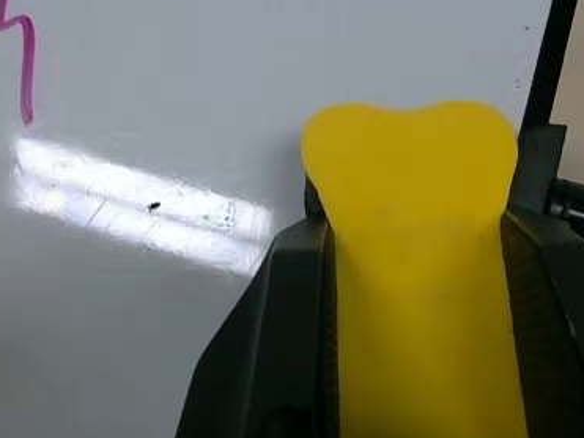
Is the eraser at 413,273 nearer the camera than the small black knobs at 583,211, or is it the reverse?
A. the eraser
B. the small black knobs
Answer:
A. the eraser
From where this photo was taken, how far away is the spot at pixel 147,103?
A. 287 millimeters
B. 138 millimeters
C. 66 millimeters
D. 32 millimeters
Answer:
B. 138 millimeters
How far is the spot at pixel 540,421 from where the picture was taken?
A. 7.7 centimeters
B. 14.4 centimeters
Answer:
A. 7.7 centimeters
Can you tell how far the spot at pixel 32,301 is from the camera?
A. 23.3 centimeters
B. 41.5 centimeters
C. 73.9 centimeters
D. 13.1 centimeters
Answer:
D. 13.1 centimeters
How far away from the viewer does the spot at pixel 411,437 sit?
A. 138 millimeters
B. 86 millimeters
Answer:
B. 86 millimeters
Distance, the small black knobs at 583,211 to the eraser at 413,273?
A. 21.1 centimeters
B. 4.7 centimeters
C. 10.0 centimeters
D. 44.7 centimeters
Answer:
B. 4.7 centimeters
